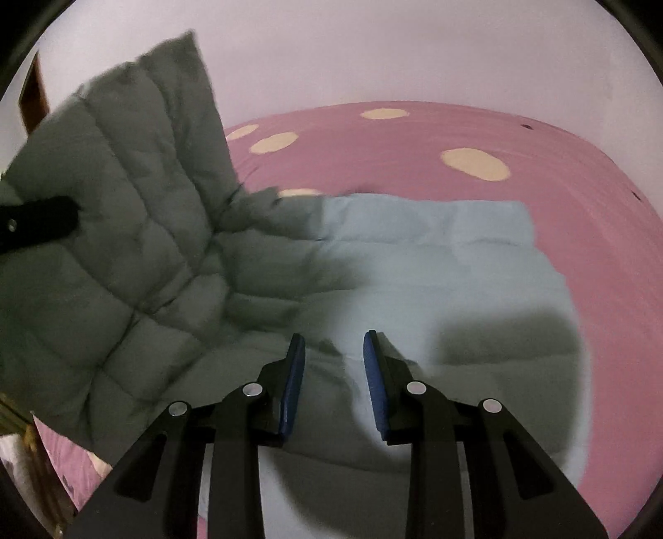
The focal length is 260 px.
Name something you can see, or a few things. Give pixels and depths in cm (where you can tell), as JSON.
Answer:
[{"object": "light blue quilted puffer jacket", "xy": [435, 257], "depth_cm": 20.2}, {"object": "wooden post", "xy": [35, 100]}]

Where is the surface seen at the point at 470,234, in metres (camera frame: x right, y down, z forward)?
(0.126, -0.040, 0.211)

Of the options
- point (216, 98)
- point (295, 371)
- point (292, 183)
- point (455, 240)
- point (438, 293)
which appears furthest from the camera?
point (216, 98)

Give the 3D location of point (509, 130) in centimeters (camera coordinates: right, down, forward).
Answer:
(43.4, -36.4, 44.5)

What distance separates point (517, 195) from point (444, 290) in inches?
9.15

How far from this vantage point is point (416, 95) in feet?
2.00

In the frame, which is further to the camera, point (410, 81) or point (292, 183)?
point (410, 81)

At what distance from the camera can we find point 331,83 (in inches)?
24.80

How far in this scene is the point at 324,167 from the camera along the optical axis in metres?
0.39

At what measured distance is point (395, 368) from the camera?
0.308ft

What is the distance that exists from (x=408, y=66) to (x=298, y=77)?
344 mm

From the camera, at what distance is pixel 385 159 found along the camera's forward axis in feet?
1.23

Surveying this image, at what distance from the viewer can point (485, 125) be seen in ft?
1.52

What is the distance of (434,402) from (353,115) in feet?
2.24

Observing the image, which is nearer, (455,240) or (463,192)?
(455,240)

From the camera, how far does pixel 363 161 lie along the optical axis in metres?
0.38

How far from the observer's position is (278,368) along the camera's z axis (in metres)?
0.10

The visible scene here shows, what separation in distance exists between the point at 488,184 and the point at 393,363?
32.5 centimetres
